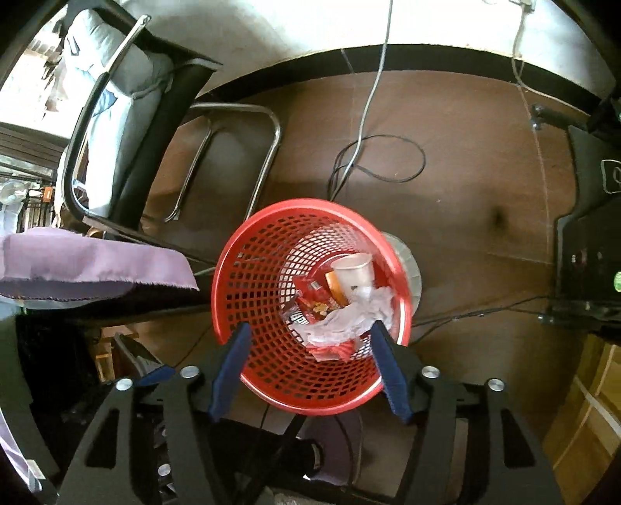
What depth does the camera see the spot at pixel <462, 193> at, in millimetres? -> 503
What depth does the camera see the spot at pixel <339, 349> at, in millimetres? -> 279
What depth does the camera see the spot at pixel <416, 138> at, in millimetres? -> 551
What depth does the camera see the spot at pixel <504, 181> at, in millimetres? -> 449
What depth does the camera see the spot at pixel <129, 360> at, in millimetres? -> 533
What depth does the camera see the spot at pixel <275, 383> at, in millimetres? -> 244
